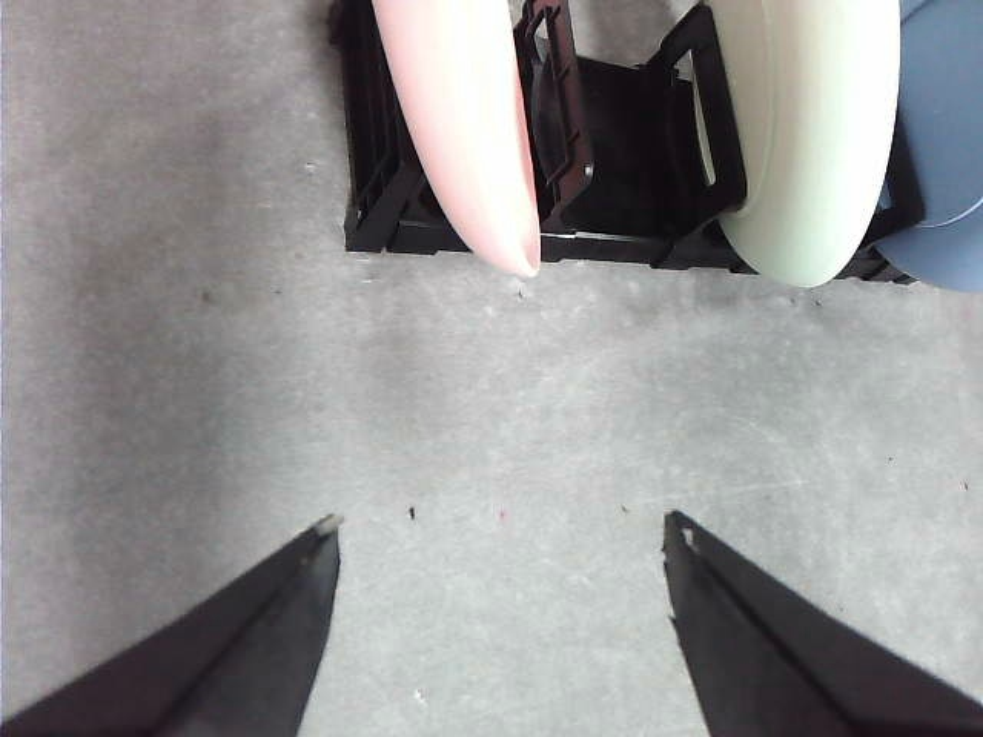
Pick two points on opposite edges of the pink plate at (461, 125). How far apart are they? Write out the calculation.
True size ≈ 3.8 cm
Opposite edges: (413, 144), (525, 128)
Apparent size = √((525 − 413)² + (144 − 128)²) = 113 px
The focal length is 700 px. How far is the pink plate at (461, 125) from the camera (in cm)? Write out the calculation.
Depth = focal length × true size / apparent size = 700 × 3.8 / 113 = 23.5 cm
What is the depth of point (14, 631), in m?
0.233
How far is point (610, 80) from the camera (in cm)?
39.8
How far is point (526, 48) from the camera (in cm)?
35.0
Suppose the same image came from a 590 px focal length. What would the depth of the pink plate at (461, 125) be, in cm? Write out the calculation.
Depth = focal length × true size / apparent size = 590 × 3.8 / 113 = 19.8 cm
